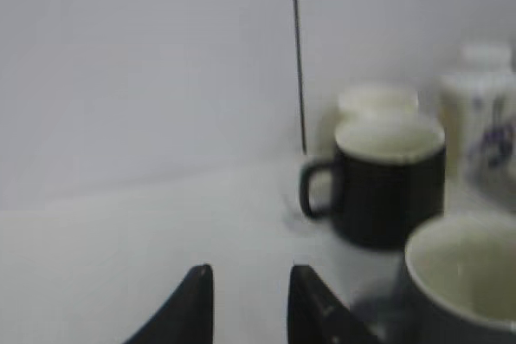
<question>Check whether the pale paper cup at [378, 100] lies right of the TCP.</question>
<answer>Yep.</answer>
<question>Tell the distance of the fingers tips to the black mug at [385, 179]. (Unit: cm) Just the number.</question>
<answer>21.4</answer>
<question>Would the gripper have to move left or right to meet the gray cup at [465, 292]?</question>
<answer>right</answer>
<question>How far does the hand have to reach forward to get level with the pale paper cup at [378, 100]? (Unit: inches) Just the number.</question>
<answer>12.5</answer>
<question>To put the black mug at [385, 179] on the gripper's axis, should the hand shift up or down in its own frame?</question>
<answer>down</answer>
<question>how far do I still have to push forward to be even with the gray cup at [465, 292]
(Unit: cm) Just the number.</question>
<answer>11.4</answer>
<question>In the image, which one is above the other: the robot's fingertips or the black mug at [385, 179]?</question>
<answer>The black mug at [385, 179].</answer>
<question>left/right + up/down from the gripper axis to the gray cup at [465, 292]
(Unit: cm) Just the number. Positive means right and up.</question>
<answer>(12.9, -7.5)</answer>
